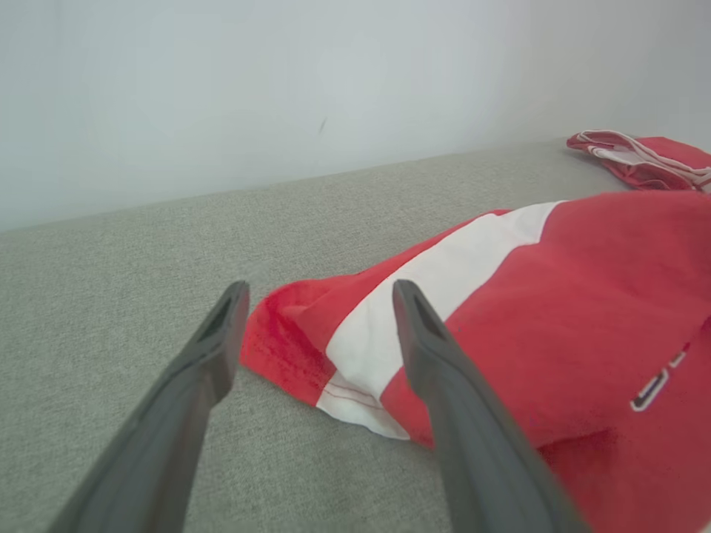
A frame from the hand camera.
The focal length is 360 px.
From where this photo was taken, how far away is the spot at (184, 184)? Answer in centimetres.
46.1 cm.
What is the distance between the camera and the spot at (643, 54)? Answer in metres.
0.696 m.
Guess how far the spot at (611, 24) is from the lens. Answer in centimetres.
62.5 cm.
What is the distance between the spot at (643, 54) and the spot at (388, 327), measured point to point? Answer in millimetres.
838 mm.
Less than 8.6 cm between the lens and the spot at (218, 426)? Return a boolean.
False
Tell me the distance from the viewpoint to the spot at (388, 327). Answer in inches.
6.8 in.
